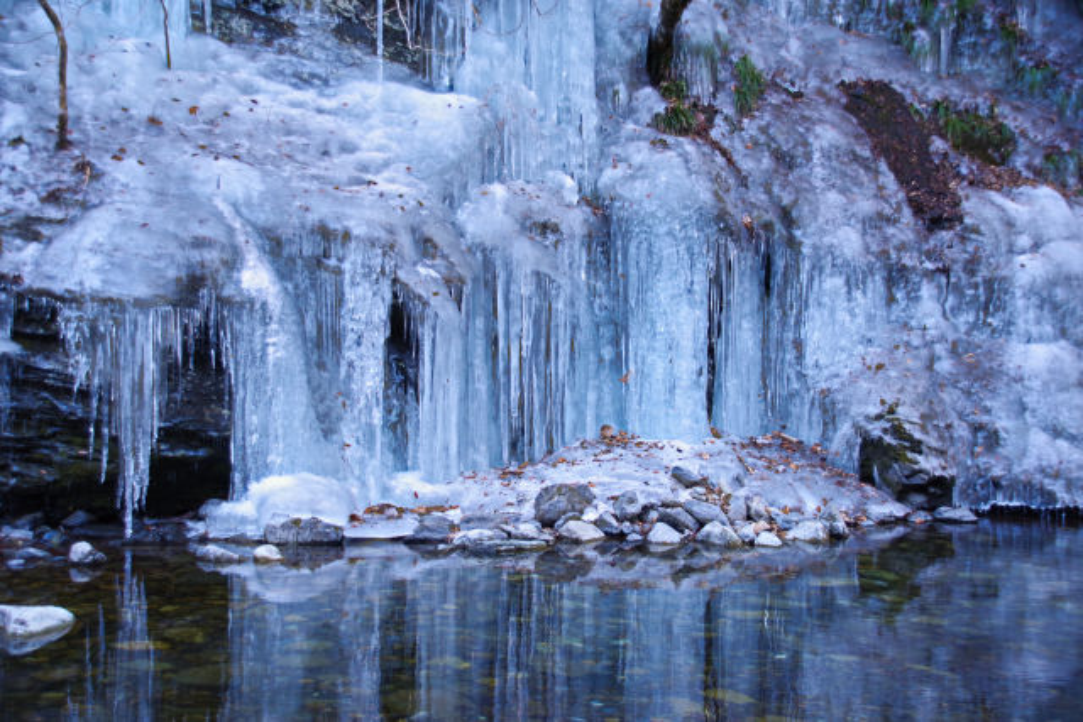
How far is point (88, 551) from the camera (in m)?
6.281
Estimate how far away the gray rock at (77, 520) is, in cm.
764.5
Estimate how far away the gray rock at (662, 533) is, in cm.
772.7
